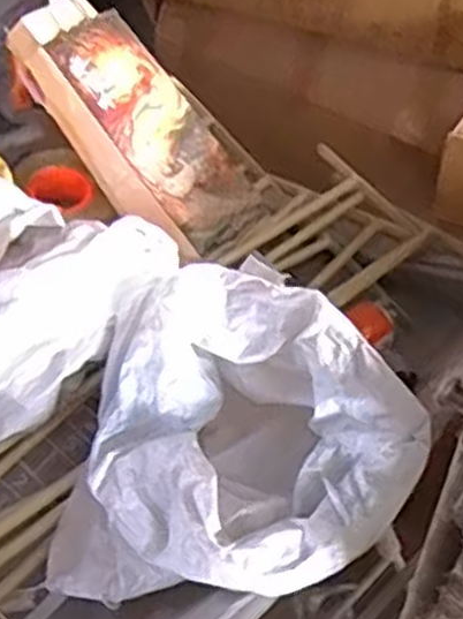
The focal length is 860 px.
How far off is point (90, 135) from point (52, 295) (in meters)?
0.27

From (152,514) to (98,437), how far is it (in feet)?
0.30

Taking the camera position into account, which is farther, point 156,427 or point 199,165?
point 199,165

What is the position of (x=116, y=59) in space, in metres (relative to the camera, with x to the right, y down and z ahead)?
(-0.128, -0.272, 1.018)

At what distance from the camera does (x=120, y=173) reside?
100.9 centimetres

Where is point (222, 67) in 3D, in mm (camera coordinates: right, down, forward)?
(-15, -398, 1538)

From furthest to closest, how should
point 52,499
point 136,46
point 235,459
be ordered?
point 136,46 → point 52,499 → point 235,459

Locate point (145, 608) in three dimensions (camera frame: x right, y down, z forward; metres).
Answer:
(-0.081, 0.280, 0.780)

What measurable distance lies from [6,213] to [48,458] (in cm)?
26.7

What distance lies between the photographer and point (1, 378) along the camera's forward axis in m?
0.80

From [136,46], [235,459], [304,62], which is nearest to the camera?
[235,459]

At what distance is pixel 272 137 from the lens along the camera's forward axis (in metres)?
1.55

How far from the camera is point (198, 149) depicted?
1.05m

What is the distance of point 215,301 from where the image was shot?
0.81m

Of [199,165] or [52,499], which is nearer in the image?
[52,499]

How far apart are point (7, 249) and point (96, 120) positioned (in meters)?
0.18

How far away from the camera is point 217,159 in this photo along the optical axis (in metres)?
1.05

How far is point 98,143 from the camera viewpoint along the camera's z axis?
1.01m

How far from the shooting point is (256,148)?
1.58 meters

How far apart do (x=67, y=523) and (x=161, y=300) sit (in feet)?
0.78

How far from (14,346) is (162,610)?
28.0cm

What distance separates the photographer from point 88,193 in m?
1.06

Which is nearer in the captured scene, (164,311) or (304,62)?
(164,311)
